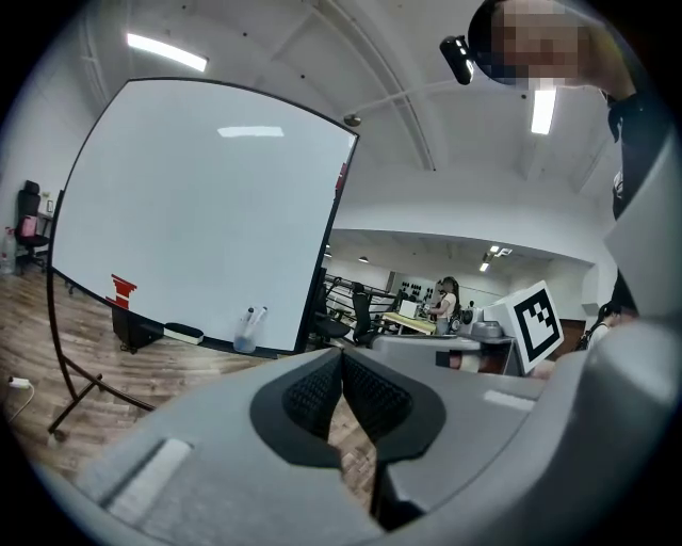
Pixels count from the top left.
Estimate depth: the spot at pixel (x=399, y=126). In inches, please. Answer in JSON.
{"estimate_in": 74.3}
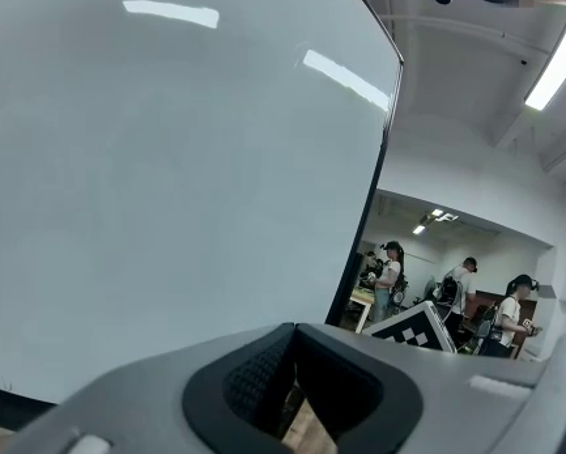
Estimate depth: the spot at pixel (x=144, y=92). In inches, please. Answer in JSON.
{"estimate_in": 5.7}
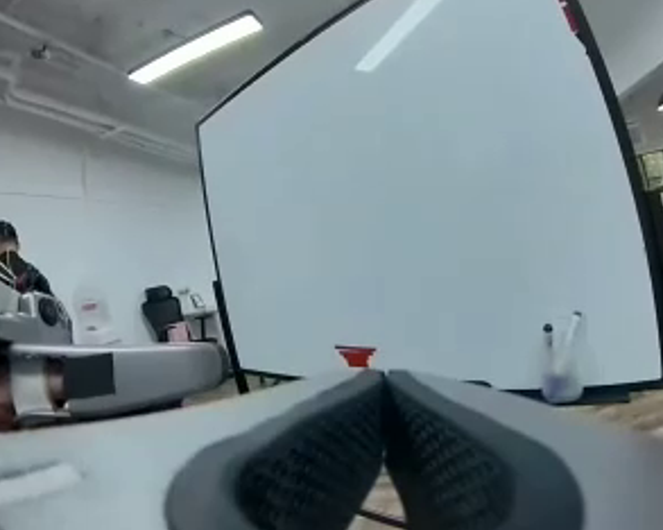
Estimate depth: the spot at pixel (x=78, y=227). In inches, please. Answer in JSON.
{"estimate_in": 127.8}
